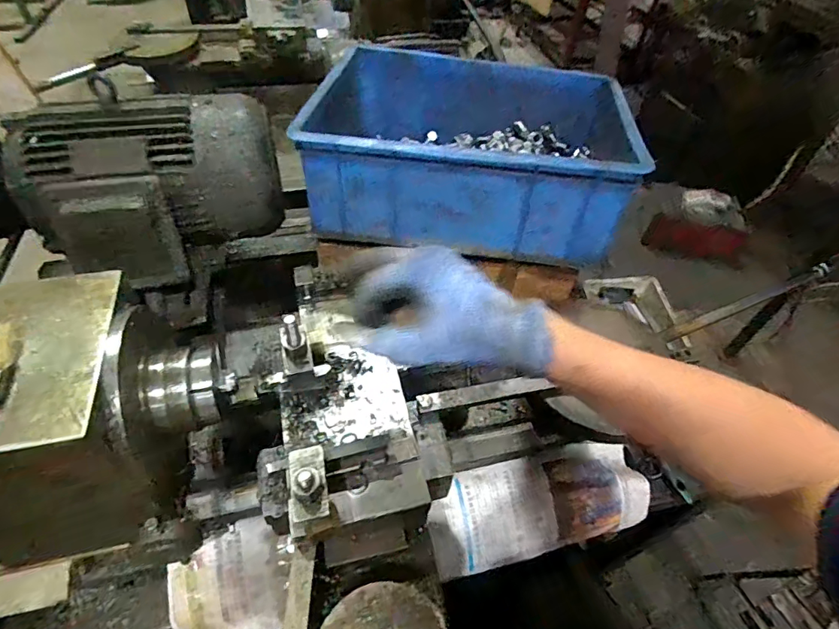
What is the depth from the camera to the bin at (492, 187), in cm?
65.3
